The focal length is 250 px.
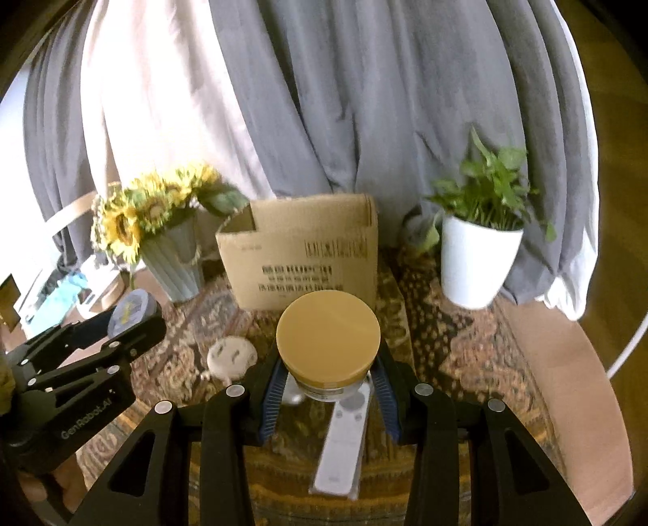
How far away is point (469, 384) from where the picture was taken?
259 mm

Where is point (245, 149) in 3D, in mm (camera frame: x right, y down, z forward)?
(-180, -280, 469)

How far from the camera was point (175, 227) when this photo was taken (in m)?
0.366

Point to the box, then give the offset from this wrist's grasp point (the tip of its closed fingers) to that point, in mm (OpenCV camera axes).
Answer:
(300, 259), offset (-39, -61, 208)

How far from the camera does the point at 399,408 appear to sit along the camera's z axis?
0.220 feet

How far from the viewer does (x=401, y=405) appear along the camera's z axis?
0.223 feet

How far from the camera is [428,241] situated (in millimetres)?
341

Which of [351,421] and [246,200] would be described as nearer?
[351,421]

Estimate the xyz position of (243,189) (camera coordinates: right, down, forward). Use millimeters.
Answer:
(-175, -184, 473)

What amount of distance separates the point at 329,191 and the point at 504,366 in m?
0.424

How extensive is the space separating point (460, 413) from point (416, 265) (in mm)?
438

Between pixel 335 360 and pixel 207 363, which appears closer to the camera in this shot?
pixel 335 360

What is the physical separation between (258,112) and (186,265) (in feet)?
1.016

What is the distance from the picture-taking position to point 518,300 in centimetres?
35.7

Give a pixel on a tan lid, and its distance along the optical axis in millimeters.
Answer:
(328, 338), 91 millimeters

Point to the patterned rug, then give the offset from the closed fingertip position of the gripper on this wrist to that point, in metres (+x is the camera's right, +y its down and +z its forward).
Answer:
[446,348], offset (0.165, 0.063, 0.184)

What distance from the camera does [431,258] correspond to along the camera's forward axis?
18.74 inches

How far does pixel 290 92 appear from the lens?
34.2 centimetres

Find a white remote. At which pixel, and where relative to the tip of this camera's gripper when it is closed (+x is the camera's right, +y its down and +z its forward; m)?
(344, 441), offset (0.016, 0.133, 0.088)

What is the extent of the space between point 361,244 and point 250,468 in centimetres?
29.8

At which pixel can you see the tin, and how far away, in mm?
[132, 312], 124 mm

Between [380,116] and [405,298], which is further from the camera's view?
[405,298]
